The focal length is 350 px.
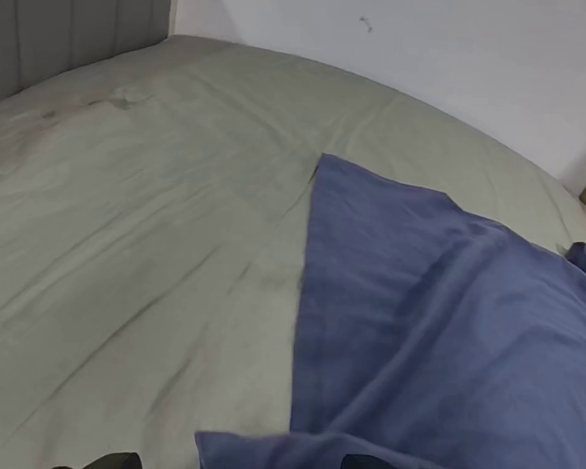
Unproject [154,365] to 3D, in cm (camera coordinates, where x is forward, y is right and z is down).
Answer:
(18.7, -8.2, 7.7)

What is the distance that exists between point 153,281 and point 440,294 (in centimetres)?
25.9

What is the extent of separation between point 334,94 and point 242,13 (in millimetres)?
511

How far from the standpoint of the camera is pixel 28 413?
13.8 centimetres

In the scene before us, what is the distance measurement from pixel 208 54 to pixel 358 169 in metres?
0.588

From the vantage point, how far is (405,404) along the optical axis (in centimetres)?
21.6

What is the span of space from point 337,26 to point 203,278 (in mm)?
995

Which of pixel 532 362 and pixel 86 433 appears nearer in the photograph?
pixel 86 433

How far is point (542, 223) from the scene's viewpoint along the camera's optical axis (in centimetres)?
59.5

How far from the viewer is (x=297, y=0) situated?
93.5 cm

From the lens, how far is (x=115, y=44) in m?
0.728

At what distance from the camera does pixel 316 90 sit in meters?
0.728

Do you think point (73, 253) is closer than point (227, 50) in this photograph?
Yes

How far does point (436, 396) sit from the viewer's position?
0.229 meters

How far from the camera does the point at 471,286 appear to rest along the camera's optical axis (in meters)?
0.350

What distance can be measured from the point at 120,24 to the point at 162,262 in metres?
0.784

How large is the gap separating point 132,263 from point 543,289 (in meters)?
0.496

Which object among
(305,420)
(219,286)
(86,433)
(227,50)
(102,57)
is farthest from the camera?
(227,50)

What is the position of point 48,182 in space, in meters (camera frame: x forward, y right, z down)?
(0.295, -0.240, -0.063)

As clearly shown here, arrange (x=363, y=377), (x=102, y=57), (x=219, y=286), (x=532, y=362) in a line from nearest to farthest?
(x=363, y=377), (x=219, y=286), (x=532, y=362), (x=102, y=57)

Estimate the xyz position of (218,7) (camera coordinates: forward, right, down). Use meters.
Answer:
(0.970, -0.202, -0.733)

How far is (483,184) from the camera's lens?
0.607 m

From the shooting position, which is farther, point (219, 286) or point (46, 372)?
point (219, 286)
